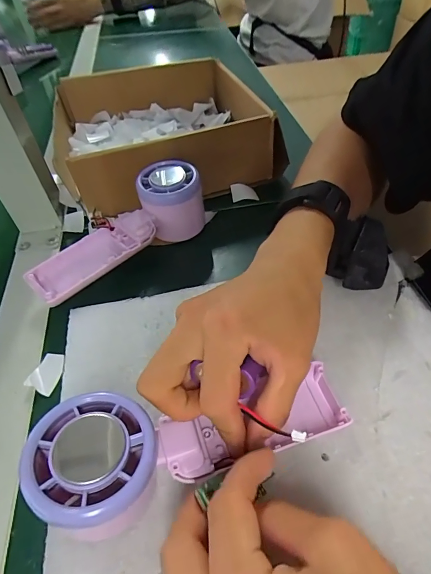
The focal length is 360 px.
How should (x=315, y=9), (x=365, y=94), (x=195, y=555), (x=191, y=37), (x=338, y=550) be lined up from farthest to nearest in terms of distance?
(x=315, y=9) → (x=191, y=37) → (x=365, y=94) → (x=195, y=555) → (x=338, y=550)

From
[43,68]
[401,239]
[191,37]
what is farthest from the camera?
[191,37]

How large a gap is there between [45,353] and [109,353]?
0.053 m

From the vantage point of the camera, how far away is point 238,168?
15.00 inches

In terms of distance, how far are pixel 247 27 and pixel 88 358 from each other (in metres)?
1.275

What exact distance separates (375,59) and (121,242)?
0.891 metres

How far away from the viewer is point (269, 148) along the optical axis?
0.373 meters

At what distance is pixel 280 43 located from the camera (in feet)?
3.578

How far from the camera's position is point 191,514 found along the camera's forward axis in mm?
165

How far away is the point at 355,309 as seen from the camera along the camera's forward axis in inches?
10.74

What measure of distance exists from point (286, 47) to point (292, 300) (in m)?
1.177

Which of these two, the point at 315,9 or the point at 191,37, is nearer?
the point at 191,37

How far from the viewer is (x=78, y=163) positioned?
0.326 m

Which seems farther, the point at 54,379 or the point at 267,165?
the point at 267,165

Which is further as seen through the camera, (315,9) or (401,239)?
(315,9)

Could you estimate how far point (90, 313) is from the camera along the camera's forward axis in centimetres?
28.8

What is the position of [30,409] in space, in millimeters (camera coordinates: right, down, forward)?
(-122, 81, 252)

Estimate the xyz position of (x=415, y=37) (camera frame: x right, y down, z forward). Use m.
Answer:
(0.143, -0.178, 0.250)

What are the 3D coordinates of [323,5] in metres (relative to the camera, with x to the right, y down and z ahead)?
(0.328, -0.845, 1.077)

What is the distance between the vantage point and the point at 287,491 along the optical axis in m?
0.197

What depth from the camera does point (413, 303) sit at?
269 mm

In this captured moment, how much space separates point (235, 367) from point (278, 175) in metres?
0.280

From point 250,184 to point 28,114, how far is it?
591 millimetres
